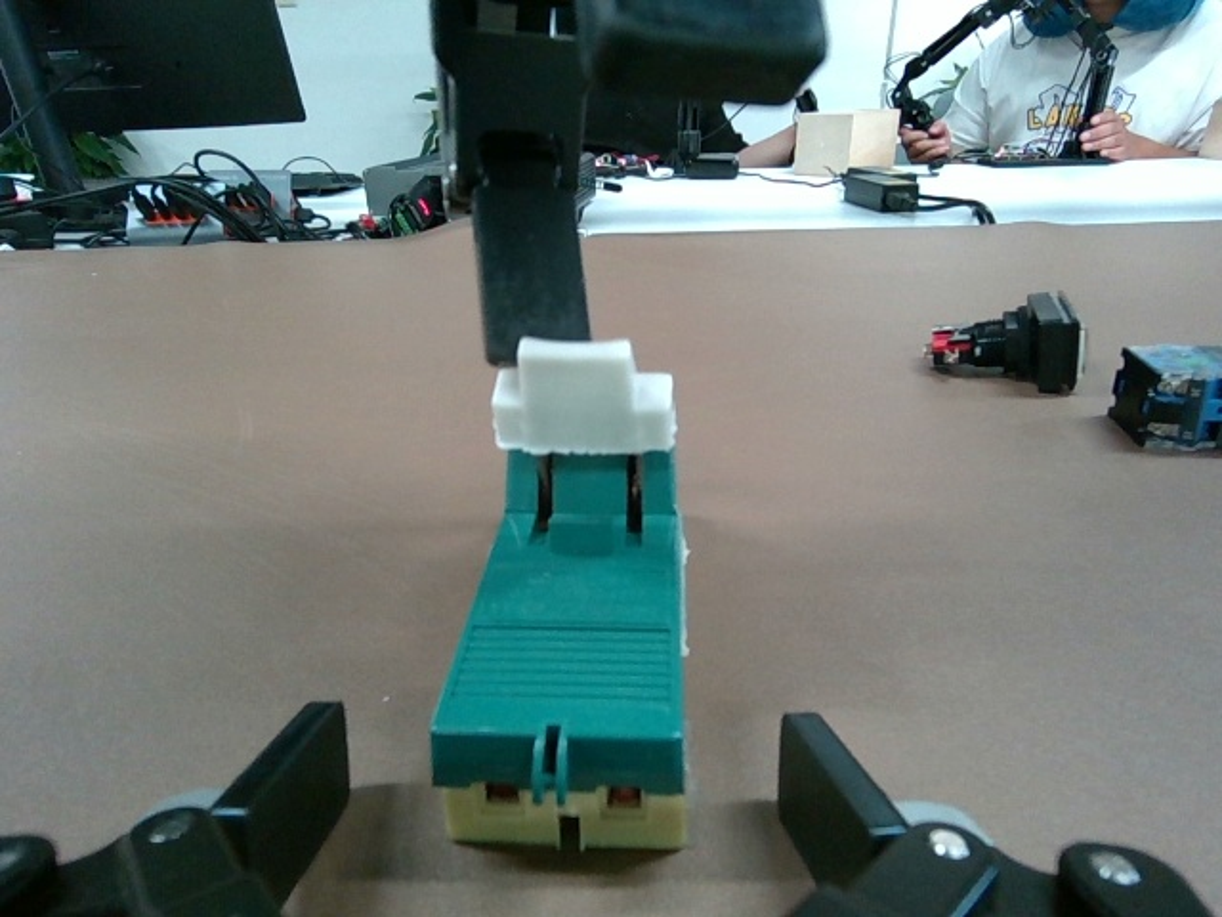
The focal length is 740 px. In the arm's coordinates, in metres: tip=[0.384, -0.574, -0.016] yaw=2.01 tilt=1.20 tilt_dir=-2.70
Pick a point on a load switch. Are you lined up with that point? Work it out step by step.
Load switch: pixel (566, 669)
Going straight down, the gripper lands at: (570, 746)
Gap right in the picture ≈ 0.002 m
Gap up in the picture ≈ -0.015 m (measured parallel to the ground, though from here the point appears above the landing spot)
Picture right, in the arm's axes = (cos(yaw), sin(yaw)) = (cos(2.01), sin(2.01)) = (-0.425, 0.905)
Picture up, in the arm's axes = (-sin(yaw), cos(yaw)) = (-0.905, -0.425)
Move = gap right × picture right + gap up × picture up = 0.002 × (-0.425, 0.905) + (-0.015) × (-0.905, -0.425) = (0.013, 0.008) m
New position = tip + move = (0.384, -0.574) + (0.013, 0.008) = (0.397, -0.566) m
Length of the move = √(0.013² + 0.008²) = 0.015 m
Lined up (within 0.02 m)? 0.015 < 0.02, so yes
